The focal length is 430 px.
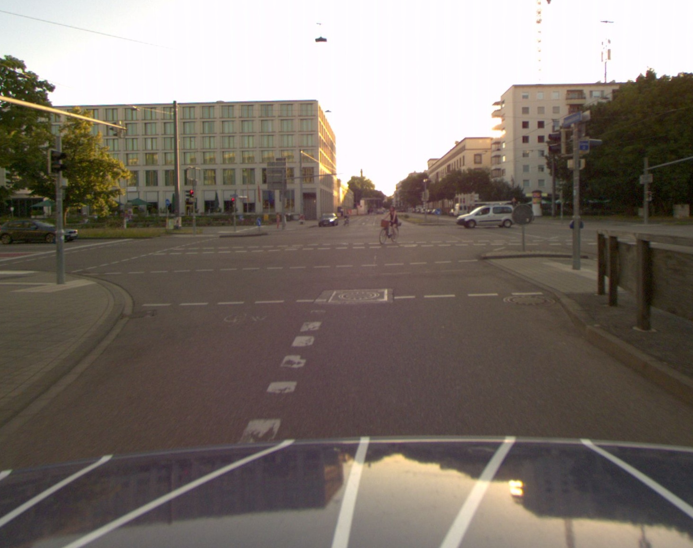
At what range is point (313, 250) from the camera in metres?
18.0

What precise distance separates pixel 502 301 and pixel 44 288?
10.6 meters

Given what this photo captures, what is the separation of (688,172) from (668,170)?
6.55ft

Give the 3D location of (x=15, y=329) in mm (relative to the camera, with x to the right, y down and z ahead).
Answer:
(-4911, 774, 6793)

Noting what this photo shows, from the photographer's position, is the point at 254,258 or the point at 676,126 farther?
the point at 676,126

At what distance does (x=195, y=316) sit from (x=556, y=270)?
8.07 m

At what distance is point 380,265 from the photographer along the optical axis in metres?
12.6

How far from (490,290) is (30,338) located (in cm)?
738

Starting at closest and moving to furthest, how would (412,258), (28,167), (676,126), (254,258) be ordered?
(412,258) → (254,258) → (28,167) → (676,126)

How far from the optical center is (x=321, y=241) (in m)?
22.9

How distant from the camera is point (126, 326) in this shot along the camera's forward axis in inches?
279

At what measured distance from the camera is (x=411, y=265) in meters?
12.3

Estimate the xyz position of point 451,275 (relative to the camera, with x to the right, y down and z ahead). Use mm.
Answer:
(2574, 10, 10367)

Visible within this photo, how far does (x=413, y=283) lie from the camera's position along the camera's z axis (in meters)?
9.40

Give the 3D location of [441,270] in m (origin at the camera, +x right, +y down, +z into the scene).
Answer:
(2.49, -0.12, 11.14)

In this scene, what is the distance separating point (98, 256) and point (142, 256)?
2200mm

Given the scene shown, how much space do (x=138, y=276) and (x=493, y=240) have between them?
48.9 ft

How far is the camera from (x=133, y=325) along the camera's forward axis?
708 centimetres

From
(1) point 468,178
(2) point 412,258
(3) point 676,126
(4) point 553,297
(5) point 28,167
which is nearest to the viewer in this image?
(4) point 553,297

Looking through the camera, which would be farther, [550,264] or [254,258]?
[254,258]

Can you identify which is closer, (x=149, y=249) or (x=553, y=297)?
(x=553, y=297)

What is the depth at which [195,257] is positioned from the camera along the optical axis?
57.8 ft

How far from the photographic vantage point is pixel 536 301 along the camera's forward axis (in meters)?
7.21
